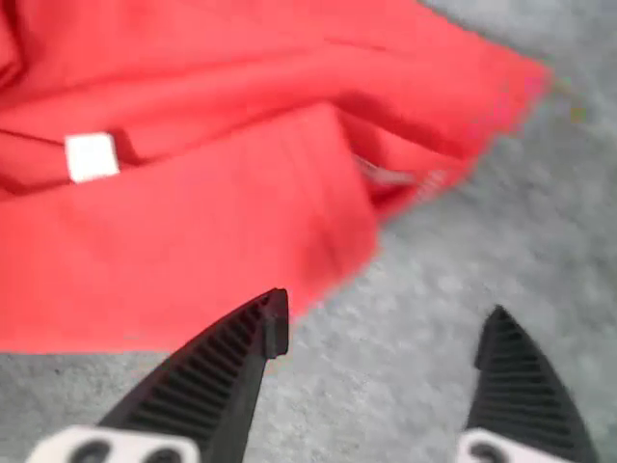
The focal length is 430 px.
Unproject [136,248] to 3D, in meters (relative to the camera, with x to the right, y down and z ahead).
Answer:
(-0.073, 0.007, 0.176)

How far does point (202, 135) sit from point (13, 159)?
7.2cm

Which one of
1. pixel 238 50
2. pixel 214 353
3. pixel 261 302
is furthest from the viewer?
pixel 238 50

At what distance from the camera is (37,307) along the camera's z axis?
0.181 metres

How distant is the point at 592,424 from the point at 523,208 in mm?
116

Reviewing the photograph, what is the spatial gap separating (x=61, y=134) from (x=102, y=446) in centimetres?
13.1

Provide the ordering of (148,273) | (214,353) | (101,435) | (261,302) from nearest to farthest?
1. (101,435)
2. (214,353)
3. (261,302)
4. (148,273)

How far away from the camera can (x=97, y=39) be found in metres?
0.153

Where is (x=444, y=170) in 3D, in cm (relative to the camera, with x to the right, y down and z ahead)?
(4.7, -2.3, 16.0)

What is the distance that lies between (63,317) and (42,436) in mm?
71

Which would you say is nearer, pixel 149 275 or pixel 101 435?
pixel 101 435

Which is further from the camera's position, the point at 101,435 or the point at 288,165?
the point at 288,165

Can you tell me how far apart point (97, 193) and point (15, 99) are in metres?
0.043

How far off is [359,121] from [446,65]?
0.037m

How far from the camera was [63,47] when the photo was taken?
15.3cm

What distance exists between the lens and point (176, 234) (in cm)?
17.4

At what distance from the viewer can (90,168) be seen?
16.4 centimetres

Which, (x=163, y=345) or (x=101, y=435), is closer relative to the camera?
(x=101, y=435)

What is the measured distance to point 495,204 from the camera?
17.2 cm

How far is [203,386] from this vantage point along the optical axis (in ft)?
0.298

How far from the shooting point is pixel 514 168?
0.168 metres

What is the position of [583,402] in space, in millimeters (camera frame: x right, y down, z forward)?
(122, 79, 201)

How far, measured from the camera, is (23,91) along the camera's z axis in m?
0.157
